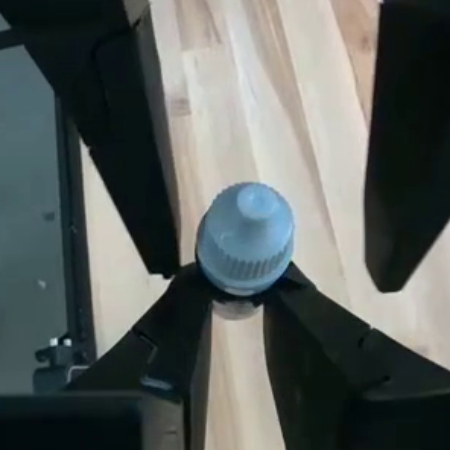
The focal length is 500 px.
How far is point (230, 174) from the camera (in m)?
0.392
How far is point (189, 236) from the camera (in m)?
0.382
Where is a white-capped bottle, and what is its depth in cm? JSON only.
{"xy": [245, 239], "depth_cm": 8.1}
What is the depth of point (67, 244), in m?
0.395
